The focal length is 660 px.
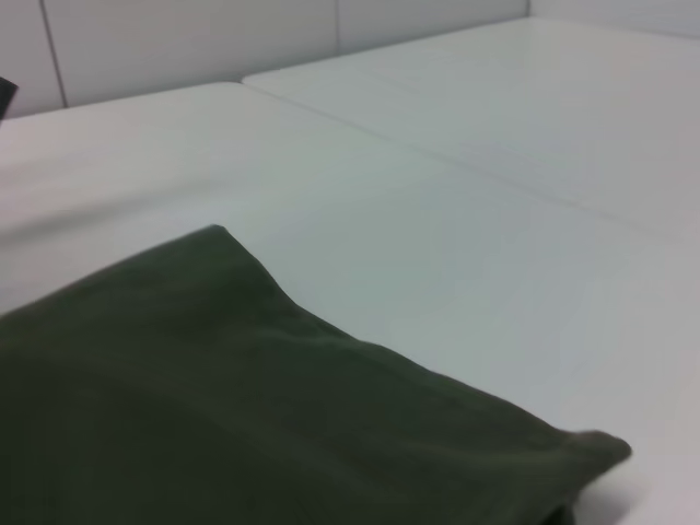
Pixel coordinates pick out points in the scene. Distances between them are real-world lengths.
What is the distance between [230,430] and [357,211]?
254mm

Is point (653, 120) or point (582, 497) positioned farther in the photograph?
point (653, 120)

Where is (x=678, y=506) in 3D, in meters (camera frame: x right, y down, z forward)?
(0.121, 0.091, 0.251)

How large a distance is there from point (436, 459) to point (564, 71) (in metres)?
0.714

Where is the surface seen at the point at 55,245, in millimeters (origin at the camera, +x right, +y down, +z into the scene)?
(-210, -13, 467)

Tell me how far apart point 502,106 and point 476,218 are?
0.961 feet

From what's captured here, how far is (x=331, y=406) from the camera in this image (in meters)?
0.289

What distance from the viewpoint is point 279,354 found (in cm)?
31.8

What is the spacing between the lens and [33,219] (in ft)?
1.665

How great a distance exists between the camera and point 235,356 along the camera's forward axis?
31.9 centimetres

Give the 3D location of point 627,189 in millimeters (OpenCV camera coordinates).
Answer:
(209, -58, 515)

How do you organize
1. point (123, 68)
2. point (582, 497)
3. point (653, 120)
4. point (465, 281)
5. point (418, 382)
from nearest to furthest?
point (582, 497), point (418, 382), point (465, 281), point (653, 120), point (123, 68)

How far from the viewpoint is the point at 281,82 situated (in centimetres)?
85.8

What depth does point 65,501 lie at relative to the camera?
25.2cm

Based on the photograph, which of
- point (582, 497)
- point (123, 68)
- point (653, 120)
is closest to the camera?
point (582, 497)

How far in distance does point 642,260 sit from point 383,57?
64.3cm

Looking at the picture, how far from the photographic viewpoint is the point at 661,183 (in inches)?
20.61

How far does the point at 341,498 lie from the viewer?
0.246 metres

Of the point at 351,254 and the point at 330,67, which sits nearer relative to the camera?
the point at 351,254

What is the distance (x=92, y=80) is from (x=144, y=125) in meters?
0.139

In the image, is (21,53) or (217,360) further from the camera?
(21,53)

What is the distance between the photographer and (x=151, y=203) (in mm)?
526

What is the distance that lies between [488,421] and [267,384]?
0.325 feet
